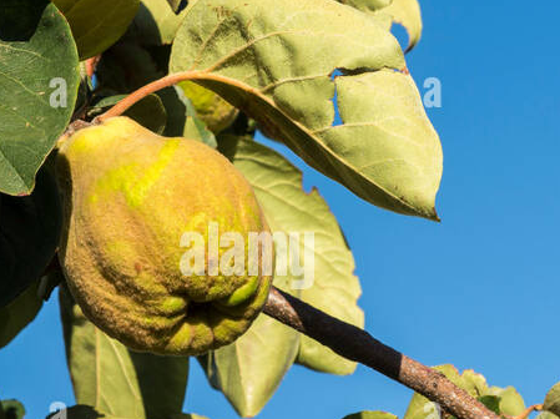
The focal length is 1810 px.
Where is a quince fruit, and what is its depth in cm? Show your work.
Location: (161, 240)
Edge pixels: (84, 127), (232, 342)
Size in pixels = √((232 - 84)² + (342 - 127)²) = 261 px
True size ≈ 8.4 cm
Depth = focal length × true size / size in pixels = 1810 × 8.4 / 261 = 58.3 cm
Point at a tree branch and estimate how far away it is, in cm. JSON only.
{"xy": [419, 384], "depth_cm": 66.8}
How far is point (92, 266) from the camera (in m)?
0.590
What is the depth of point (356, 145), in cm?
62.2
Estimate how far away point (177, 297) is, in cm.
58.9
